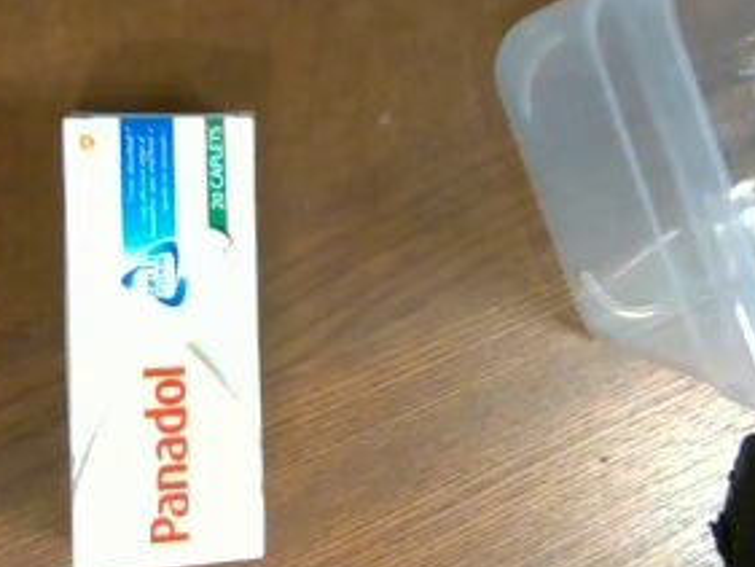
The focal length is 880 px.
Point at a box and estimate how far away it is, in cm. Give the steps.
Pixel: (162, 337)
Edge pixels: (157, 117), (169, 565)
Span in the image = sqrt((169 - 157)^2 + (565 - 117)^2) = 448 px
Real span: about 11.9 cm
Depth = focal length * real span / span in the image = 880 * 11.9 / 448 = 23.4 cm
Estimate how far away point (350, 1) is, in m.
0.273
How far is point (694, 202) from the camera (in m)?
0.191
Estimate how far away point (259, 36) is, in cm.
26.7
